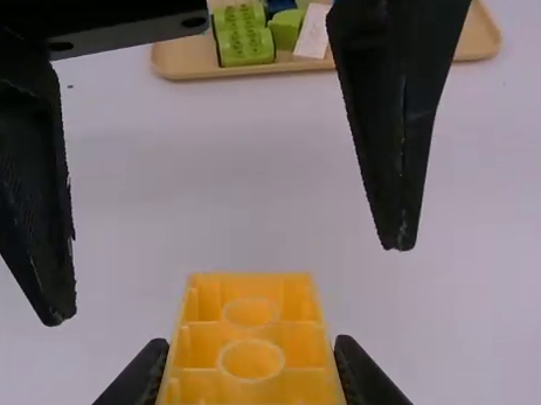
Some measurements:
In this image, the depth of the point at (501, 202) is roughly 39 cm.
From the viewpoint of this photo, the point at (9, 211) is 9 cm away.
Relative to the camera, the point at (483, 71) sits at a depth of 48 cm.
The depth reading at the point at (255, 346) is 9 cm.
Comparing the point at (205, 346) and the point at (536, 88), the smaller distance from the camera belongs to the point at (205, 346).
